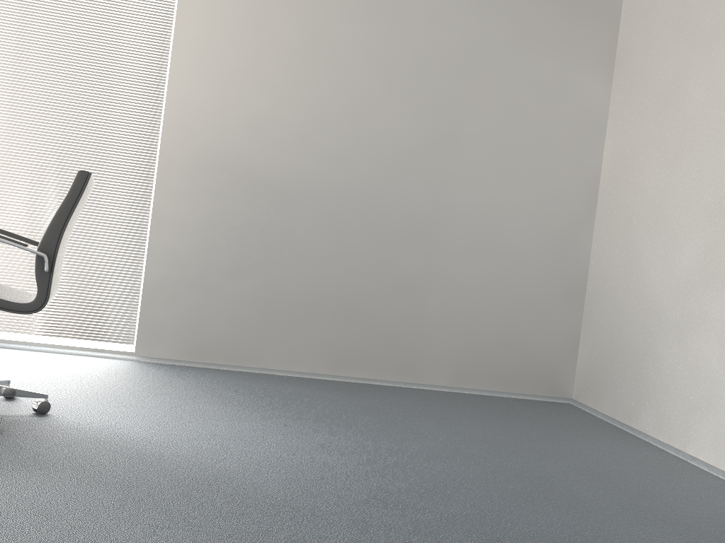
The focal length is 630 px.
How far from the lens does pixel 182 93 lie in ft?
13.6

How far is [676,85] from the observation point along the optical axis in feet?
12.5

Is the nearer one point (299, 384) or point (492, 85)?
point (299, 384)

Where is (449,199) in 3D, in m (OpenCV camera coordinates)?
(0.61, -0.51, 4.43)

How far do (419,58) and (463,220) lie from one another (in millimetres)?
1174

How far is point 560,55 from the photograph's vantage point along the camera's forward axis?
4516mm

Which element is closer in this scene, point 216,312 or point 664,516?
point 664,516

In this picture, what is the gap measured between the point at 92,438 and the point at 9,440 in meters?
0.28

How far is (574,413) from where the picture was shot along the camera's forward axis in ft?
13.7

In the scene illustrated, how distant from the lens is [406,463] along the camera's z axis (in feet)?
8.66

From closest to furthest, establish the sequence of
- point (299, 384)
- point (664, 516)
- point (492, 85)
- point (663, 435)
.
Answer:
point (664, 516) → point (663, 435) → point (299, 384) → point (492, 85)

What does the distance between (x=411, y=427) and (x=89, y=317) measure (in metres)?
2.32

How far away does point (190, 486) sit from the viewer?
2088 millimetres

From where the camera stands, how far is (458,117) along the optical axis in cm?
442

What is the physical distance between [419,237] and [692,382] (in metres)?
1.91

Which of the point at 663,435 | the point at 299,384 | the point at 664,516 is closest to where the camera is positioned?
the point at 664,516

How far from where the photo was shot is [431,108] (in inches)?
173

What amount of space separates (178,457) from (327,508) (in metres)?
0.66

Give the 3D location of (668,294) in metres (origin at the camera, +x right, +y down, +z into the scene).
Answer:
(1.77, 0.13, 3.64)

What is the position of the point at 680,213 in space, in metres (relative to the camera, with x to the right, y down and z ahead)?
(1.83, -0.33, 3.62)

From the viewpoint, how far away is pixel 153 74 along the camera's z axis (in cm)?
419

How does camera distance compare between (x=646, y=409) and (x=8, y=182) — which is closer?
(x=646, y=409)

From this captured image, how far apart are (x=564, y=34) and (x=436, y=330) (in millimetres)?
2319
